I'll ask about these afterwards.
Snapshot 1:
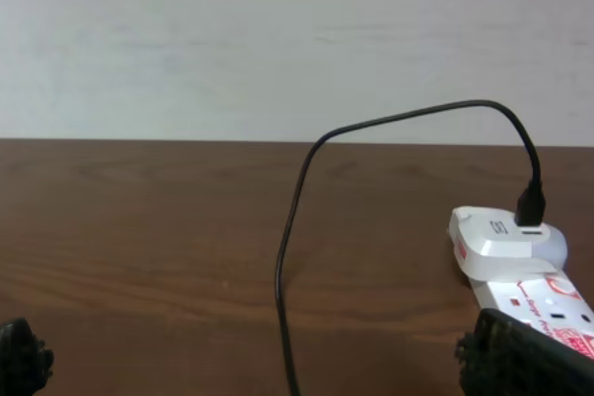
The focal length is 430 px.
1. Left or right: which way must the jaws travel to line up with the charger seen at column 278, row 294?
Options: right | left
right
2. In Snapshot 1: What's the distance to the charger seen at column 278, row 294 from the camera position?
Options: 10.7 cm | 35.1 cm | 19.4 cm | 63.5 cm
35.1 cm
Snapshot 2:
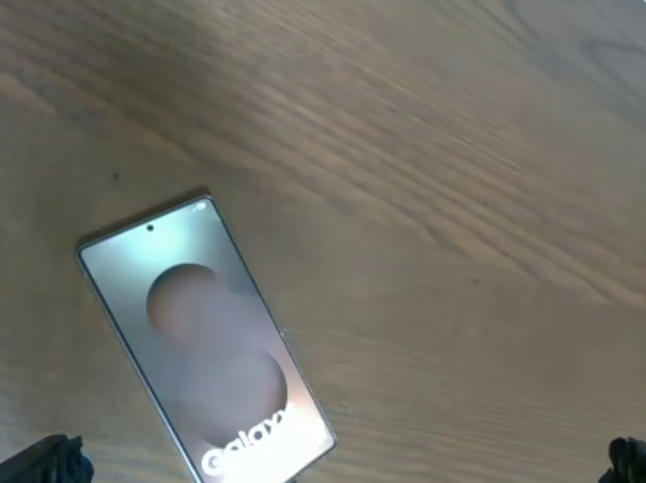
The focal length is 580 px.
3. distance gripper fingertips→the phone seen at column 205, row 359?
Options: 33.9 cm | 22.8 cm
22.8 cm
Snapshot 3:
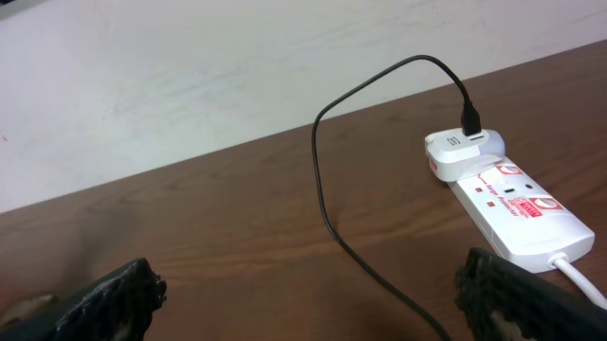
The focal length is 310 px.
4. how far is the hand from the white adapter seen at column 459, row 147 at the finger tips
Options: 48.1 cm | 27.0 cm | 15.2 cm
27.0 cm
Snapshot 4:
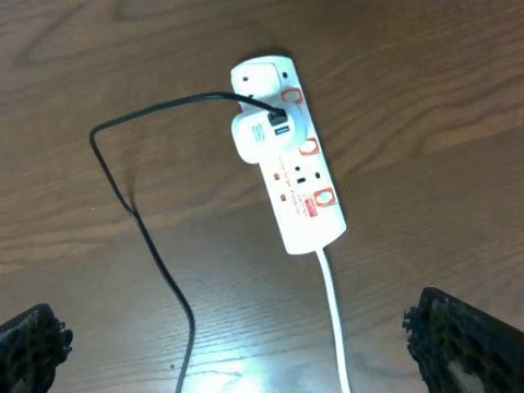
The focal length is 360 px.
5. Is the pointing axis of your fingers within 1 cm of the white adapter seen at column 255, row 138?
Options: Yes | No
No
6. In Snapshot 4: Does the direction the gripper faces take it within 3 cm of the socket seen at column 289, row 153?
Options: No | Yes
No
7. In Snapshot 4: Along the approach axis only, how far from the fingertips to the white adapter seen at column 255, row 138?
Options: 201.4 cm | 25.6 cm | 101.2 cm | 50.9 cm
25.6 cm
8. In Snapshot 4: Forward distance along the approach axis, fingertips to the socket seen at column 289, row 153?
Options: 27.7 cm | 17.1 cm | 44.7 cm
27.7 cm
